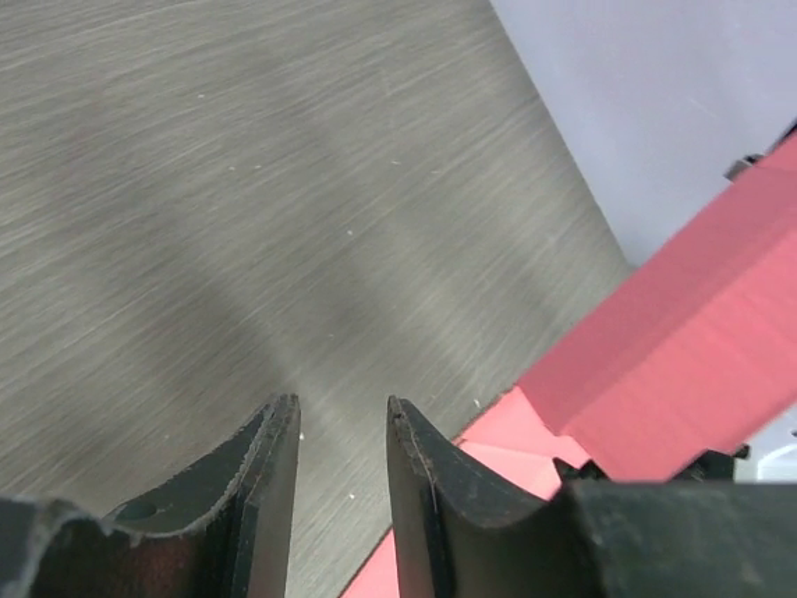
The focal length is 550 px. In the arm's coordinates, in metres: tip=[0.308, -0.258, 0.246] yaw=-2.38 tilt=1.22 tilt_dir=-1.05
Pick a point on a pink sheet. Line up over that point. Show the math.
Pink sheet: pixel (686, 349)
Where the gripper would land: (141, 451)
Offset right in the image ≈ 0.042 m
Offset up in the image ≈ 0.007 m
Image right, in the arm's axes = (cos(yaw), sin(yaw)) = (cos(-2.38), sin(-2.38)) = (-0.724, -0.690)
Image up, in the arm's axes = (-sin(yaw), cos(yaw)) = (0.690, -0.724)
Move = offset right × image right + offset up × image up = 0.042 × (-0.724, -0.690) + 0.007 × (0.690, -0.724) = (-0.026, -0.034) m
Goal = tip + move = (0.308, -0.258) + (-0.026, -0.034) = (0.282, -0.292) m
Length of the move = √((-0.026)² + (-0.034)²) = 0.043 m
Lined up to begin with (within 0.02 m)? 0.043 ≥ 0.02, so no
